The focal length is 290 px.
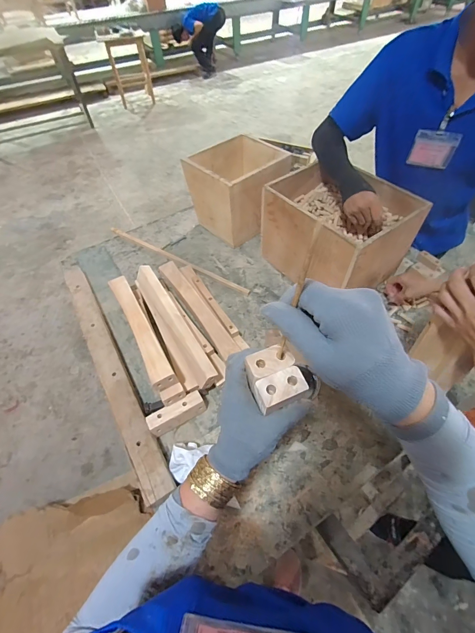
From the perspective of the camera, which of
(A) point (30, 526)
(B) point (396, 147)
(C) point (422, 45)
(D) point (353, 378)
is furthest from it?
(A) point (30, 526)

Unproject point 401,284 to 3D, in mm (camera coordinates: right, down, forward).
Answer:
(420, -81, 752)

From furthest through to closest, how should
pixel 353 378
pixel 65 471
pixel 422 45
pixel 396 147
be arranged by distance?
pixel 65 471 > pixel 396 147 > pixel 422 45 > pixel 353 378

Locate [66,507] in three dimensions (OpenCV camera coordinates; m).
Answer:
(-0.666, 0.742, 1.138)

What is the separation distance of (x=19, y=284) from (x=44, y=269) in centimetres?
19.5

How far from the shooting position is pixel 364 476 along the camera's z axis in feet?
1.895

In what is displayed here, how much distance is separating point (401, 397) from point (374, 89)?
35.85 inches

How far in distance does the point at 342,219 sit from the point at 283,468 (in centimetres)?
66.0

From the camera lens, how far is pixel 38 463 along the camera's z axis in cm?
137.5

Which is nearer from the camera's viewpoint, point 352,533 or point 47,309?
point 352,533

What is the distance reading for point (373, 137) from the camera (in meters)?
0.845

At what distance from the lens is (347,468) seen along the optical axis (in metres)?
0.586

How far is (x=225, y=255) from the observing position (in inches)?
37.85

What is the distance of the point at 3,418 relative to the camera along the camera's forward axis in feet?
4.989

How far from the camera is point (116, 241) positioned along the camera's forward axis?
1.032 meters

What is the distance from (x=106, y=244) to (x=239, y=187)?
0.520 meters

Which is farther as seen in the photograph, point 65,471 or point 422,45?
point 65,471

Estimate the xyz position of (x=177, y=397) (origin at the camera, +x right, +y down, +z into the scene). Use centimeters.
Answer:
(-12.6, 17.0, 61.5)

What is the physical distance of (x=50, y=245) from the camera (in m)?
2.358

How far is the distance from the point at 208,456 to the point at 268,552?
321mm

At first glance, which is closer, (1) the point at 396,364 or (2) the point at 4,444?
(1) the point at 396,364

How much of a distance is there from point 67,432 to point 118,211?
1.871m

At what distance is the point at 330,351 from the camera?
21.1cm
